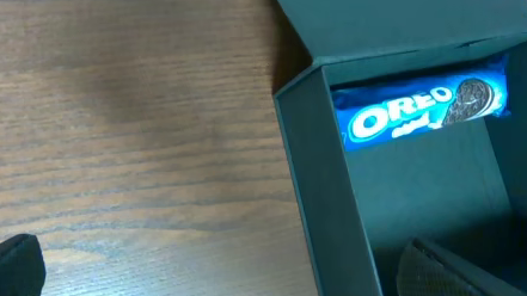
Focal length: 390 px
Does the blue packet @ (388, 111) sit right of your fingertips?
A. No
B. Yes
B. Yes
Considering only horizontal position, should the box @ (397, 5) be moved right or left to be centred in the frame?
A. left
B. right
A. left
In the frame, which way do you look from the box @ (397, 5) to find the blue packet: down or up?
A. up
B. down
B. down
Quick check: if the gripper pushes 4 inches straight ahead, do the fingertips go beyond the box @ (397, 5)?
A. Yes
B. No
B. No
